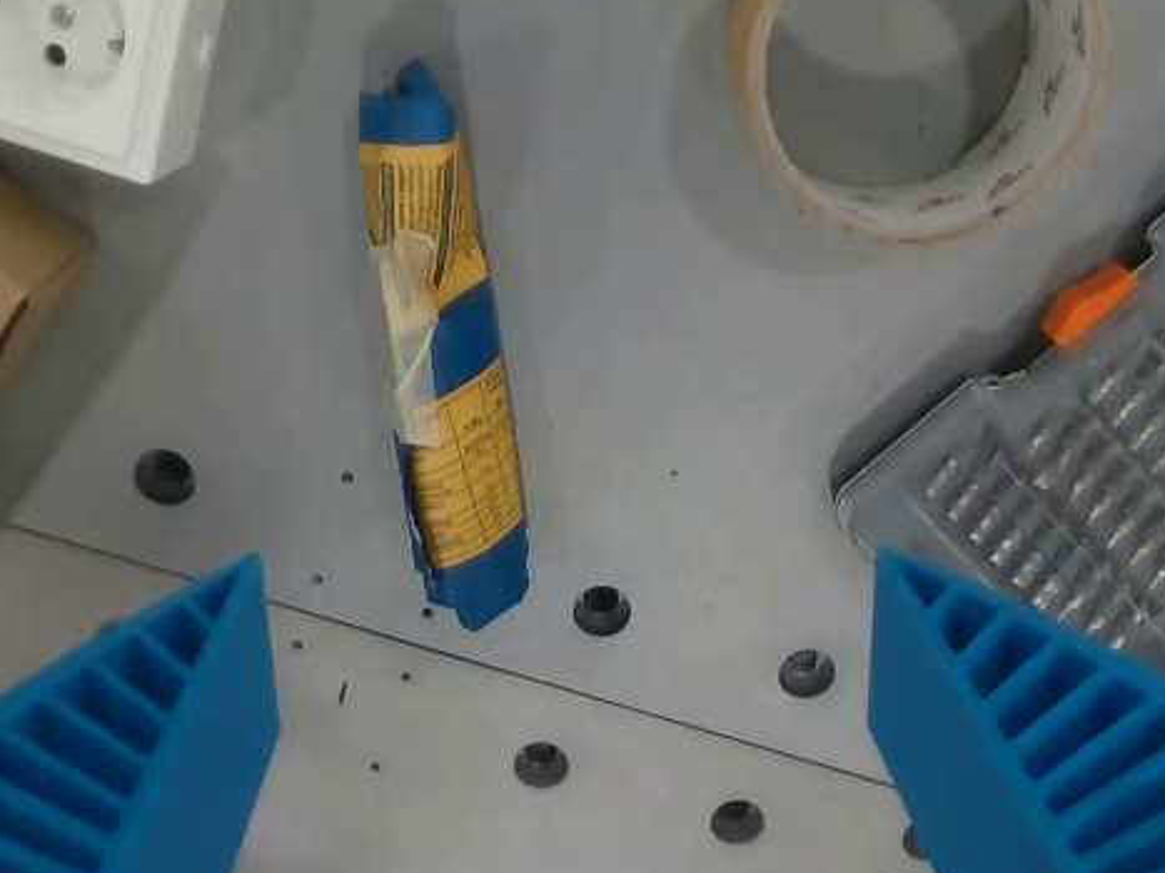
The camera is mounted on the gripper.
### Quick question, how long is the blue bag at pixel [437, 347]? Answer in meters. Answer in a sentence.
The estimated length of the blue bag at pixel [437, 347] is 0.155 meters.

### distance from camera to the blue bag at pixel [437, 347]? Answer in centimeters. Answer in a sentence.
From the viewpoint of this photo, the blue bag at pixel [437, 347] is 40.6 centimeters away.

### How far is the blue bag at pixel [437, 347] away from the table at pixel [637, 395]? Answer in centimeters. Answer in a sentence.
Going straight from the blue bag at pixel [437, 347] to the table at pixel [637, 395] covers 6.9 centimeters.

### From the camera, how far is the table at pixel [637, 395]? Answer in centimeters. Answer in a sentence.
The distance from the camera to the table at pixel [637, 395] is 44.6 centimeters.

